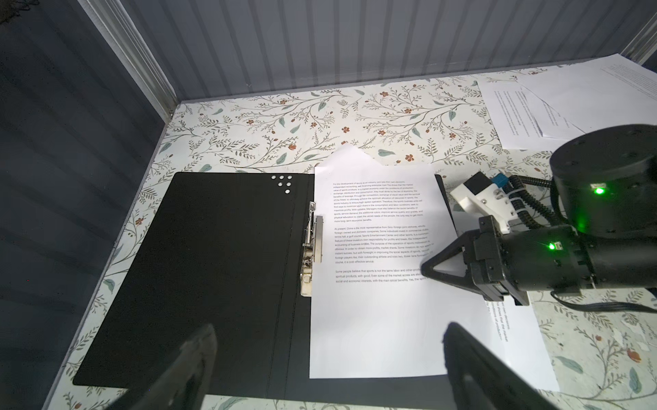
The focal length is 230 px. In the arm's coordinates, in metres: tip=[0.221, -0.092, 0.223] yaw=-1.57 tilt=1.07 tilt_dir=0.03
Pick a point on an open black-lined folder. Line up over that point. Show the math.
Open black-lined folder: at (213, 266)
Going straight down, the gripper lands at: (337, 362)
Error right in the picture ≈ -0.179 m
Error up in the picture ≈ 0.114 m
Picture right, in the arm's axes = (cos(yaw), sin(yaw)) = (cos(-1.57), sin(-1.57)) = (0.001, -1.000)
Picture up, in the arm's axes = (-sin(yaw), cos(yaw)) = (1.000, 0.001)
Move = error right × picture right + error up × picture up = -0.179 × (0.001, -1.000) + 0.114 × (1.000, 0.001) = (0.114, 0.179) m
New position = tip + move = (0.221, -0.092) + (0.114, 0.179) = (0.335, 0.087) m
Length of the move = √(0.114² + 0.179²) = 0.212 m
Lined up to begin with (within 0.02 m)? 0.212 ≥ 0.02, so no
